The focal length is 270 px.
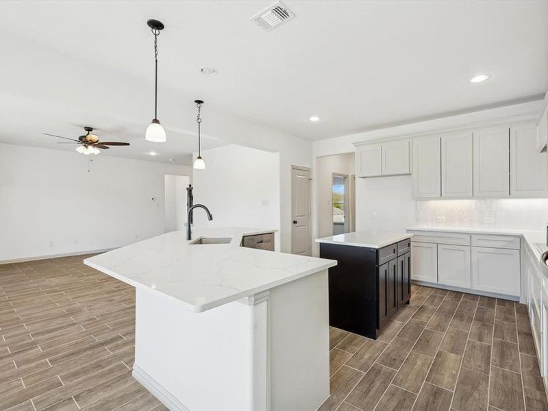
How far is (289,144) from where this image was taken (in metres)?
5.66

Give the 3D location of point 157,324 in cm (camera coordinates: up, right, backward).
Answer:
(-84, -83, -196)

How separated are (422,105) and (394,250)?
2351 mm

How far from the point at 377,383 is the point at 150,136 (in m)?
2.68

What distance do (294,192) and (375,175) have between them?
5.57ft

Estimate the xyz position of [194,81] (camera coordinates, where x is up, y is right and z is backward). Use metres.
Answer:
(1.42, -0.91, -3.17)

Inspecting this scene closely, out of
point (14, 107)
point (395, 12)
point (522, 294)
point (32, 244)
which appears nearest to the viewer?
point (395, 12)

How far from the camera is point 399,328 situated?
2863mm

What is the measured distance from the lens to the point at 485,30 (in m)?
2.22

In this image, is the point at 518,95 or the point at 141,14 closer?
the point at 141,14

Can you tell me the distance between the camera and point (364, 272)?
265 cm

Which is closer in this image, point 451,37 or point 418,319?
point 451,37

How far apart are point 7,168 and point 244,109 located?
6315mm

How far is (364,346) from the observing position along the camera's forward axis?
2527mm

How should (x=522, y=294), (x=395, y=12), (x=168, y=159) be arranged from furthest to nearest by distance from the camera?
(x=168, y=159) > (x=522, y=294) > (x=395, y=12)

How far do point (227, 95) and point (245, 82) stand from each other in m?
0.45

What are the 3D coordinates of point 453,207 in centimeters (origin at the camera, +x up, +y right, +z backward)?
(-4, 293, -438)

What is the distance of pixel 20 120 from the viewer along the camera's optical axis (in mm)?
4739

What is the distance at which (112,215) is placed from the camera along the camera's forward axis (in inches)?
328

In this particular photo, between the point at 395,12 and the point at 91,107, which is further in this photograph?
the point at 91,107

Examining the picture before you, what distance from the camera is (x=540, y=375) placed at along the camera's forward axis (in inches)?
79.7

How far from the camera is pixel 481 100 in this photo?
12.2 feet

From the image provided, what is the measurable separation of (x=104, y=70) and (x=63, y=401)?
9.72 ft
